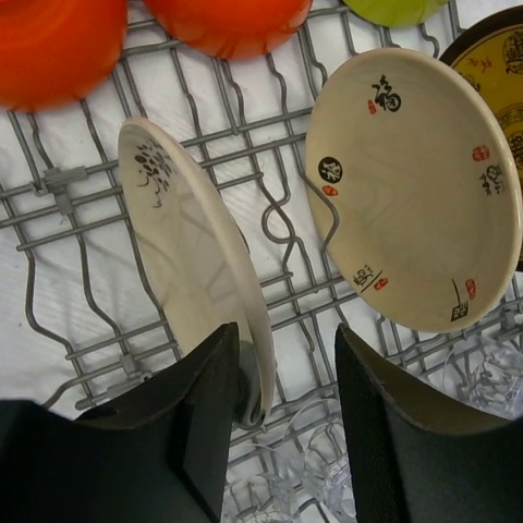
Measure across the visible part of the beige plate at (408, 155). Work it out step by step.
True size ≈ 14.2 cm
Opposite edges: (379, 50), (449, 330)
Size in the image = √((449 - 379)² + (330 - 50)²) = 289 px
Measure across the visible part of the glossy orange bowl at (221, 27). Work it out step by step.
True size ≈ 7.5 cm
Opposite edges: (166, 29), (298, 29)
Size in the image = 298 - 166 = 132 px
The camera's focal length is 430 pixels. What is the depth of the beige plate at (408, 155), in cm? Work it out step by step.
Depth = focal length × true size / size in the image = 430 × 14.2 / 289 = 21.1 cm
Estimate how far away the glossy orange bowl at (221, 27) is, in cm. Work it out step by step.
Depth = focal length × true size / size in the image = 430 × 7.5 / 132 = 24.4 cm
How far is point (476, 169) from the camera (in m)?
0.184
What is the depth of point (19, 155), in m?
0.236
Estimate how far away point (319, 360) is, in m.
0.311
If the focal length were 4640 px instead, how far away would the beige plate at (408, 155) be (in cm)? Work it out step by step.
Depth = focal length × true size / size in the image = 4640 × 14.2 / 289 = 228.0 cm
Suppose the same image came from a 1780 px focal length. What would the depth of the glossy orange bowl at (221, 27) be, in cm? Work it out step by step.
Depth = focal length × true size / size in the image = 1780 × 7.5 / 132 = 101.1 cm
